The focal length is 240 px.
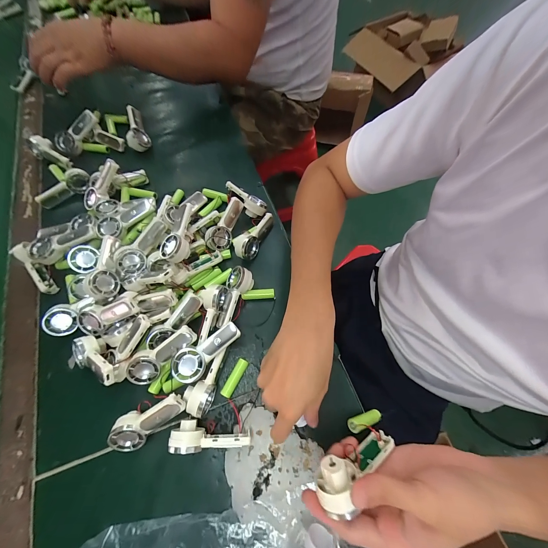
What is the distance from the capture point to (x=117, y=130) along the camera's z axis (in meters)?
0.518

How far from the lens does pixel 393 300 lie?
40.1 cm

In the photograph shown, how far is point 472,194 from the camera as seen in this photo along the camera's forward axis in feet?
0.730

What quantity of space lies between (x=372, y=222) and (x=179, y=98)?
1.797 ft

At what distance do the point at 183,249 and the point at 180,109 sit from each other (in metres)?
0.455

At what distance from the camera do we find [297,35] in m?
0.542

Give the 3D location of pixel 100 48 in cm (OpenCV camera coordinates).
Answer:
(-30.3, -39.3, 42.2)

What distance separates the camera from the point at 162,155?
0.492m

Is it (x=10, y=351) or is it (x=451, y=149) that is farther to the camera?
(x=10, y=351)

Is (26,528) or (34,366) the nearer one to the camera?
(26,528)

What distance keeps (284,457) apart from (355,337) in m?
0.221

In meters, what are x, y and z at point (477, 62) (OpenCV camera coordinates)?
(0.159, -0.165, 0.189)

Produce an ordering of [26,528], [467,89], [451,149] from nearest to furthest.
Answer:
[467,89]
[451,149]
[26,528]

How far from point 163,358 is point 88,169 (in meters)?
0.460

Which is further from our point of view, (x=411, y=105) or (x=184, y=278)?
(x=184, y=278)

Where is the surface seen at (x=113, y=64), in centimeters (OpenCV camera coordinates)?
(-29.2, -38.2, 44.3)

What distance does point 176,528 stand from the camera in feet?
0.867

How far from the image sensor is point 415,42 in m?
1.143

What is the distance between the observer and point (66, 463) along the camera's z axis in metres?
0.287

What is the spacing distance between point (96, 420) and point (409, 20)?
1775 millimetres

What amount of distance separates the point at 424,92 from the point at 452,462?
34.1cm

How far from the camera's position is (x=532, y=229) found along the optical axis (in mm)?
193

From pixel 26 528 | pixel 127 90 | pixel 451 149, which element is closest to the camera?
pixel 451 149
